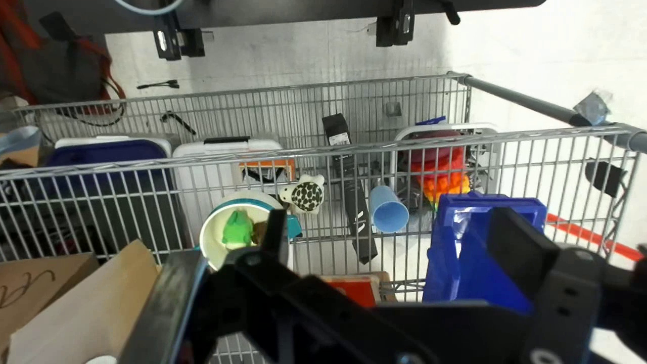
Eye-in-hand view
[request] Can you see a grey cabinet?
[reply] No
[request] In this picture, how far from the camera is the container at <445, 273>? Answer in a sentence.
[reply] It's roughly 50.0 centimetres from the lens.
[request] The spot at pixel <627, 40> from the spot at pixel <444, 103>, distance? Tell me briefly.
[reply] Approximately 64.5 centimetres.
